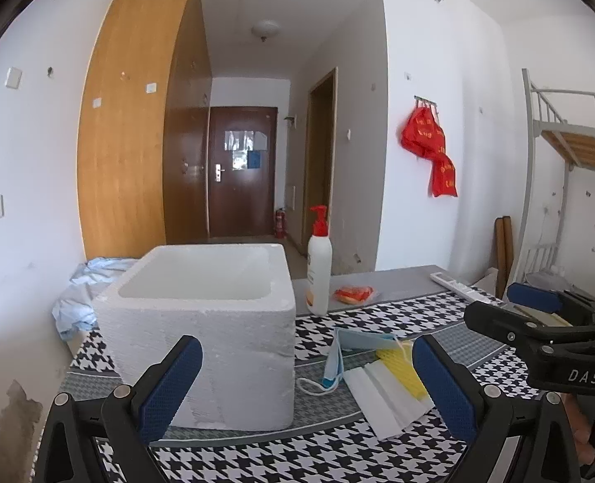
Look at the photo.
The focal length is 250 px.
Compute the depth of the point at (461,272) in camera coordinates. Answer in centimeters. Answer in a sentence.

The camera is separated from the point at (461,272) by 185.1 centimeters.

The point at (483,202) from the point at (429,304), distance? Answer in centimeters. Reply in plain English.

Straight-line distance, the point at (483,202) to the point at (429,304): 182.3 centimeters.

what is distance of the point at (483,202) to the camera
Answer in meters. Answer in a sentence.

Looking through the camera, the point at (483,202) is about 1.717 meters away.

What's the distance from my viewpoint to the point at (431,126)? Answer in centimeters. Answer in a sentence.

The point at (431,126) sits 130.4 centimeters from the camera.

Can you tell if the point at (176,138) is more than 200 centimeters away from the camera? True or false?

False

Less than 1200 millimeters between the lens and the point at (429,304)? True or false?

True

